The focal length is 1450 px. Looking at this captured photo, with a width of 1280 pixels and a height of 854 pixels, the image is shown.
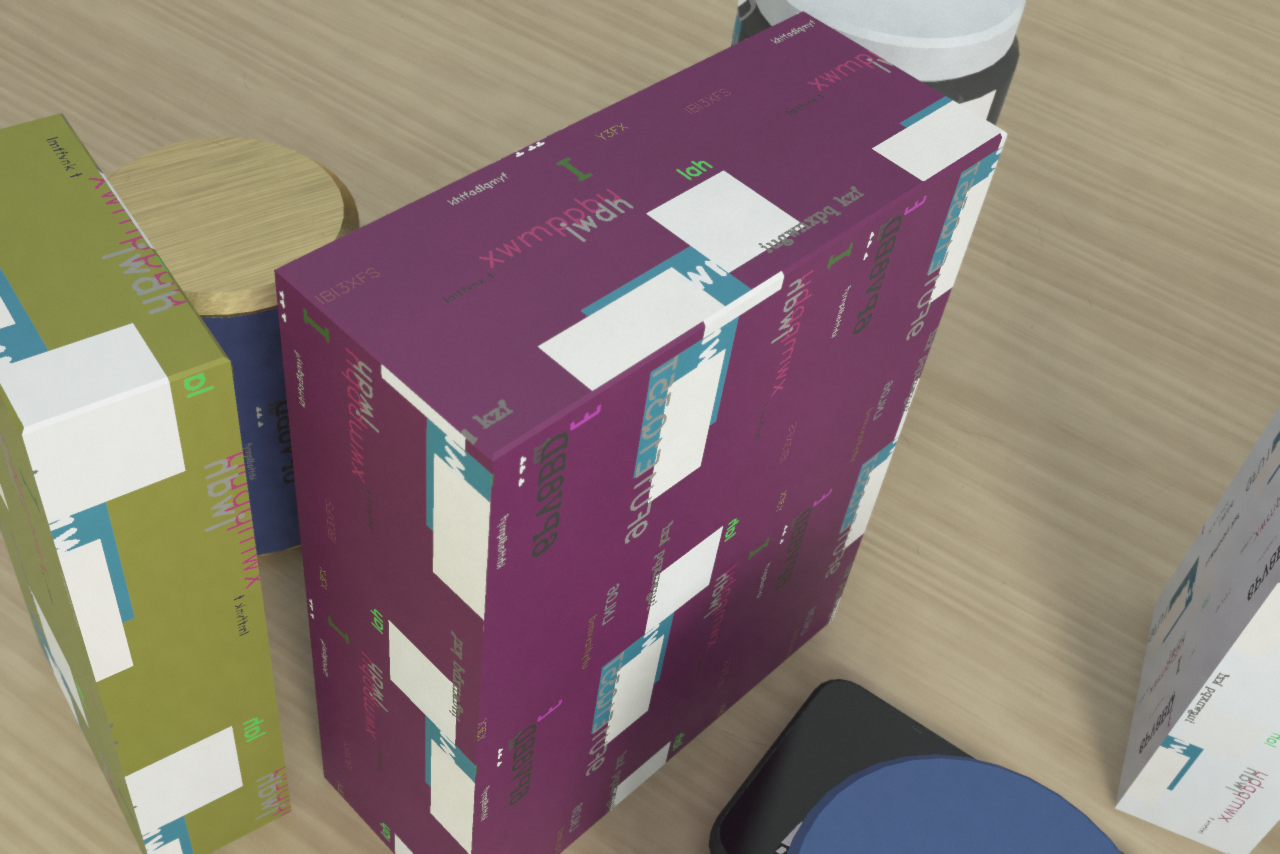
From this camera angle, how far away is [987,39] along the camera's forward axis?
1.387 feet

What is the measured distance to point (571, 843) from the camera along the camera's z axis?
0.397m

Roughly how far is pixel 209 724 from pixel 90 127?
1.084 feet

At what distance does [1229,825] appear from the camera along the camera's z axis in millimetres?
408

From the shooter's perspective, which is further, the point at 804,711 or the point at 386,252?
the point at 804,711

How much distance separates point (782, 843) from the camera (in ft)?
0.958

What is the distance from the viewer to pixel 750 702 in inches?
17.12

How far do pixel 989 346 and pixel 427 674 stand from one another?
316mm

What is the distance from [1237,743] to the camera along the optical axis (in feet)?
1.262

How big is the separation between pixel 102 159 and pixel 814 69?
13.80 inches

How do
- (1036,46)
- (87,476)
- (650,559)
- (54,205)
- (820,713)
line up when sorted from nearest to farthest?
1. (87,476)
2. (54,205)
3. (650,559)
4. (820,713)
5. (1036,46)

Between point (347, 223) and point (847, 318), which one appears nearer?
point (847, 318)

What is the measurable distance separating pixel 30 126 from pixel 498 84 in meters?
0.348

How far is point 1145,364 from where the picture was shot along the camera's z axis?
0.558 metres

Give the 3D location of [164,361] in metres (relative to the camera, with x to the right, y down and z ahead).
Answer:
(-0.087, -0.012, 0.265)

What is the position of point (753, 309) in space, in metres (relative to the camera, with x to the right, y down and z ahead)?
(0.022, -0.023, 0.279)

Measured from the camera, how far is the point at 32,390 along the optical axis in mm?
257
